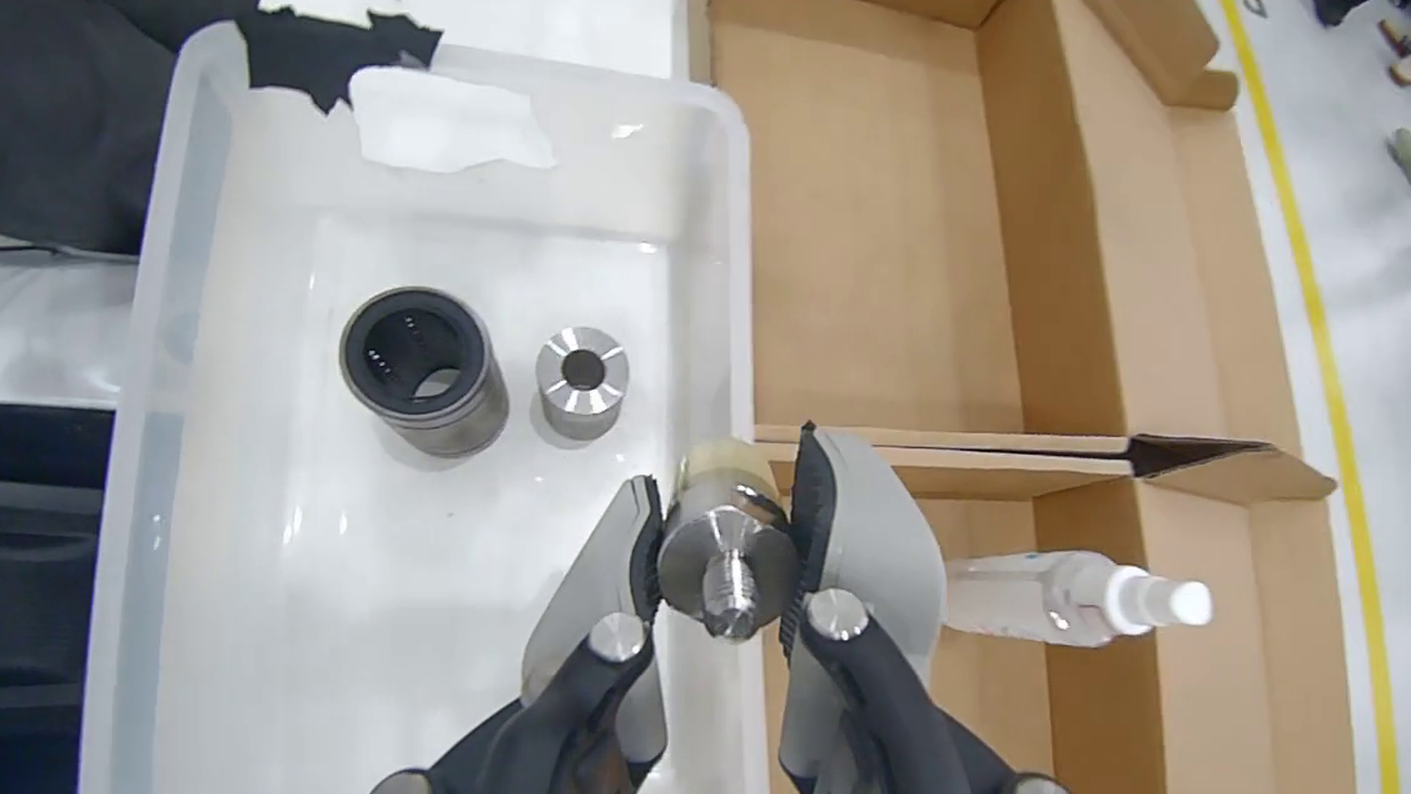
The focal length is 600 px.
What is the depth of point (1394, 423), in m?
1.527
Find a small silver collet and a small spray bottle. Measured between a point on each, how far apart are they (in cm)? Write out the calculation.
Small silver collet: at (581, 382), depth ≈ 25.8 cm
Small spray bottle: at (1071, 600), depth ≈ 23.8 cm
Gap in the image plane ≈ 22.2 cm
Depth gap = 25.8 - 23.8 = 2.0 cm
Total distance = sqrt(gap in the image plane^2 + depth gap^2) = sqrt(22.2^2 + 2.0^2) = 22.3 cm
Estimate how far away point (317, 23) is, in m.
0.194
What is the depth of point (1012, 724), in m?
0.333
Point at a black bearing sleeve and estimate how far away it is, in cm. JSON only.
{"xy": [422, 368], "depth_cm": 26.7}
